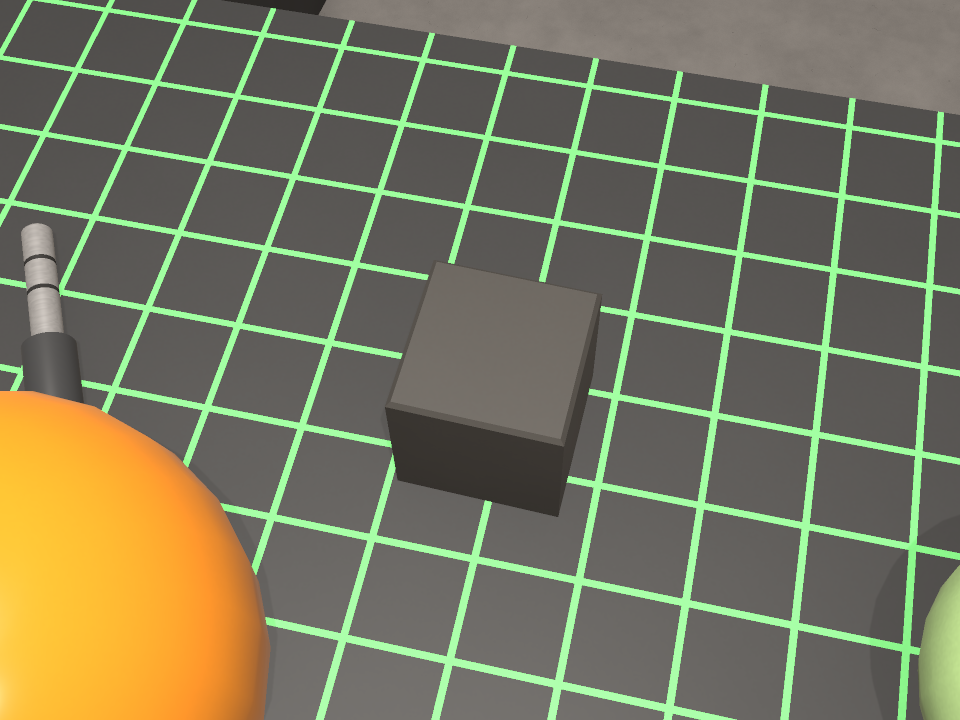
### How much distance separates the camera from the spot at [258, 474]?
0.251 m.

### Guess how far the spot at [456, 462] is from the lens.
0.235 m.

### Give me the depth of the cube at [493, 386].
0.224 m.

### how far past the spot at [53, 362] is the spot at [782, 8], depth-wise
1.189 m.

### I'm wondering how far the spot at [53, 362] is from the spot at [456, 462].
0.083 m.

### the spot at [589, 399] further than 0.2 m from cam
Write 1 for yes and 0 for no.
1

